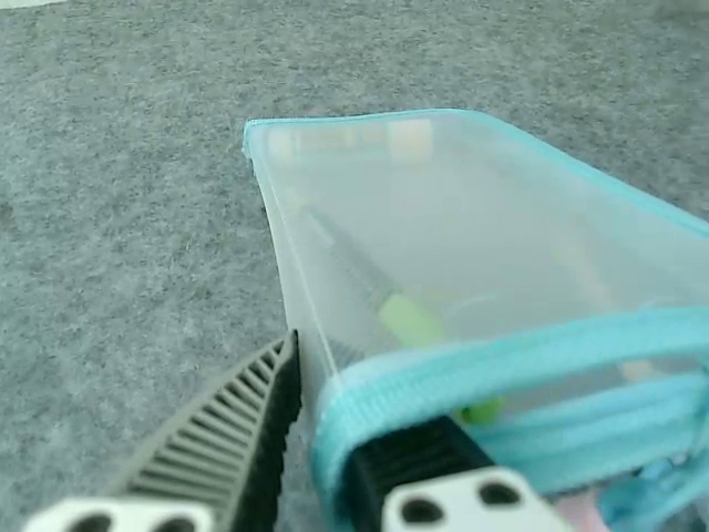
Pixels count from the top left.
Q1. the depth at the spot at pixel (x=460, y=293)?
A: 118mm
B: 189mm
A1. B

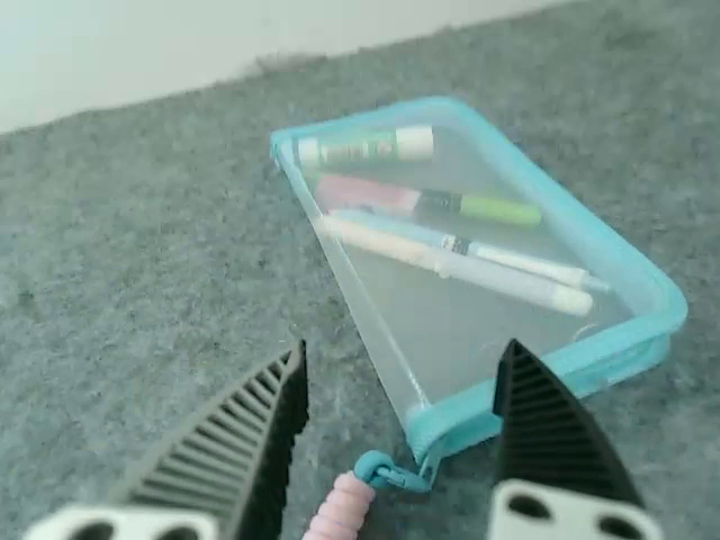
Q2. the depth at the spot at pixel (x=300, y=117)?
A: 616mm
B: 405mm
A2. B

